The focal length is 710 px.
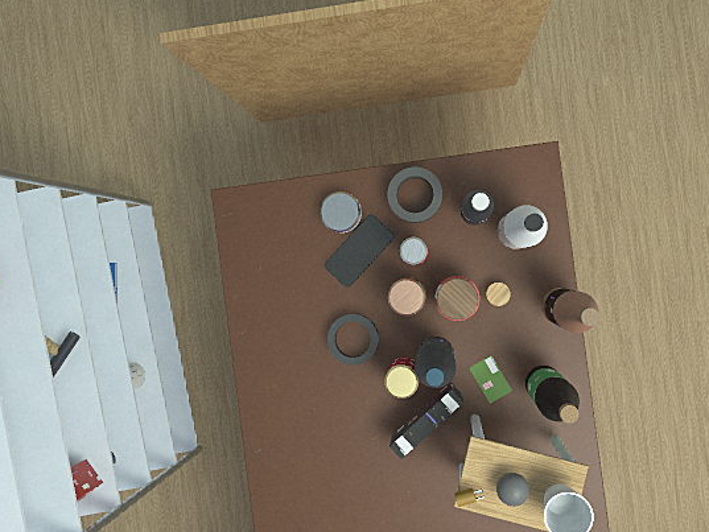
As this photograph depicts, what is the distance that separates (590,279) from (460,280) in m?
0.815

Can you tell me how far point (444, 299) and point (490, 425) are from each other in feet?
0.996

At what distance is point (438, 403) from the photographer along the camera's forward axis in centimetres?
139.2

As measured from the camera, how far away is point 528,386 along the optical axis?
1401mm

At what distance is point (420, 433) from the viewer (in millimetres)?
1397

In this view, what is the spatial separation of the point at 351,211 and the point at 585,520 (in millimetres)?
731

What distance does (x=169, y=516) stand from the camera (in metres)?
2.192

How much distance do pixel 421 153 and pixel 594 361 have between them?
79.2cm

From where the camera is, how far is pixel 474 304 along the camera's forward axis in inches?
54.09

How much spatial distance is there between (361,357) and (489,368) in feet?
0.882

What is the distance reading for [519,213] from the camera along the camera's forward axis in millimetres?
1252

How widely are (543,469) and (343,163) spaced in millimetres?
1166

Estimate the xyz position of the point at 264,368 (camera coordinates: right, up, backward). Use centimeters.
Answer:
(-19.2, -22.1, -152.8)

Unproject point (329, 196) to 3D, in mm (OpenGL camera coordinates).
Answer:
(-52, 146, -1475)

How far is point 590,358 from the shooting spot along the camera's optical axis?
203.5cm

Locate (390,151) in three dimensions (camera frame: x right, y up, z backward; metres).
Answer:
(0.107, 0.342, -2.105)

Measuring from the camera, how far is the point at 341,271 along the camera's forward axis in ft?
4.916

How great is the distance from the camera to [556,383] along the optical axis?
1.261 m
